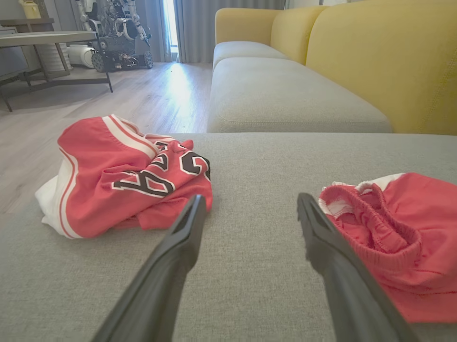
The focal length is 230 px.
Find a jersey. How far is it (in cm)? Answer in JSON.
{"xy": [121, 176], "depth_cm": 23.0}
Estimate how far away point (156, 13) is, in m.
3.033
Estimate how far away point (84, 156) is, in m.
0.255
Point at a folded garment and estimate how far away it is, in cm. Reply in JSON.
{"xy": [422, 242], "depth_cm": 19.7}
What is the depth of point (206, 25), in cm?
321.6
